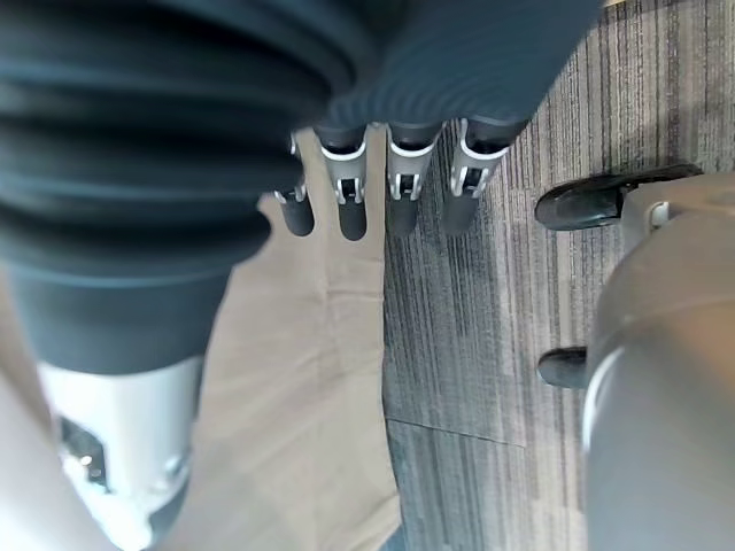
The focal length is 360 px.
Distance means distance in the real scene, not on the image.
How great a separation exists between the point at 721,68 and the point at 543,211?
0.235 m

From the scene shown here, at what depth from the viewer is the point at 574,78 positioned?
0.472 m

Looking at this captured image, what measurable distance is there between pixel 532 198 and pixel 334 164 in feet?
1.653

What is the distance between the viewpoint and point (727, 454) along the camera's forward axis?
9.0 centimetres

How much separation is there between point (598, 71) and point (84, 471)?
619 mm

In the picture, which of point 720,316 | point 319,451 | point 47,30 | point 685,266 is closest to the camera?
point 47,30

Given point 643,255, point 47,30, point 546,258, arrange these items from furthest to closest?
point 546,258 → point 643,255 → point 47,30

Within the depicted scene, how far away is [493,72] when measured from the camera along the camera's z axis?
7.1 cm

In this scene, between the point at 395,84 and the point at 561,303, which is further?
the point at 561,303

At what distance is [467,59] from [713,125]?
562 millimetres

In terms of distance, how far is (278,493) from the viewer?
39.6cm

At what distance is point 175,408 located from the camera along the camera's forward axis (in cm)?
6.6

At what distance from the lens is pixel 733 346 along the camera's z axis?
10.4 centimetres

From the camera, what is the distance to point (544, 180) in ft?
1.738

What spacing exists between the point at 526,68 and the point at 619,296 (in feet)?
0.442

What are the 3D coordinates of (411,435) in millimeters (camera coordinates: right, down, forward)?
(144, 334, 850)

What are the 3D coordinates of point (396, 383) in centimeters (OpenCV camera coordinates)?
(10.5, 20.6, 81.7)

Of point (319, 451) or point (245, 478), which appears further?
point (319, 451)

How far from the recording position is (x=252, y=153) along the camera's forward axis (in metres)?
0.054

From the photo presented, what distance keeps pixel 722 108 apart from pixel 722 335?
49.5cm

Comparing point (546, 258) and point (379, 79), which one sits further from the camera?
point (546, 258)

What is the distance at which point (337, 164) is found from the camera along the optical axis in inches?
5.37

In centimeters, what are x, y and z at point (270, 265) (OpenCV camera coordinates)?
(-8.2, -2.8, 37.1)
